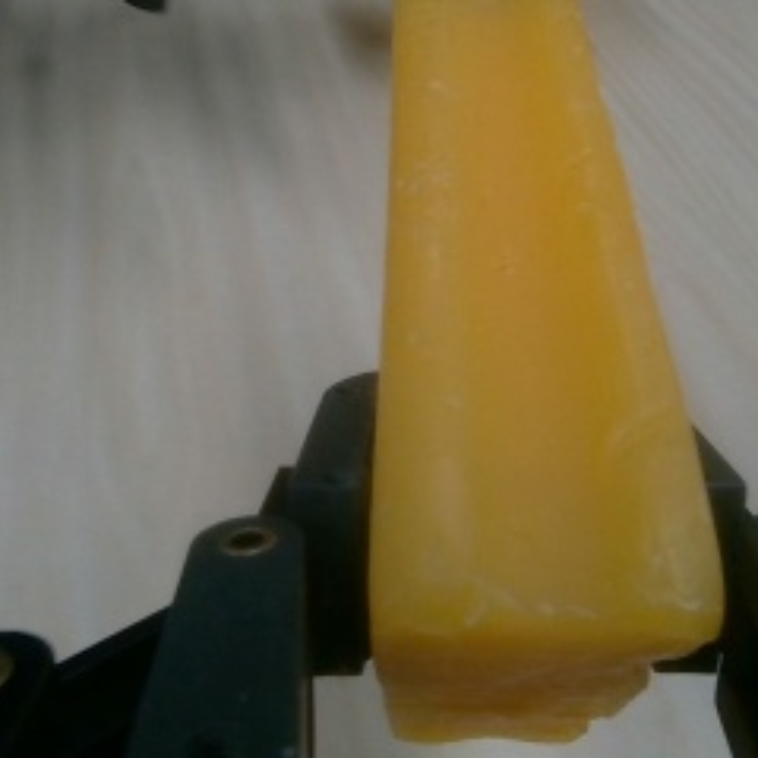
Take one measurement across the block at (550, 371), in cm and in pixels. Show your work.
Actual span ≈ 3.3 cm
Endpoints: (380, 371), (674, 371)
Apparent span = 674 - 380 = 294 px
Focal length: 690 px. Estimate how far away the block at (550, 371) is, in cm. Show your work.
Depth = focal length * actual span / apparent span = 690 * 3.3 / 294 = 7.7 cm
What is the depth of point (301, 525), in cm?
7.5
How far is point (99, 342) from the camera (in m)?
0.244
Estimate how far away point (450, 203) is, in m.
0.086
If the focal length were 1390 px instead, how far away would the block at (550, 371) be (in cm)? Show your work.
Depth = focal length * actual span / apparent span = 1390 * 3.3 / 294 = 15.6 cm
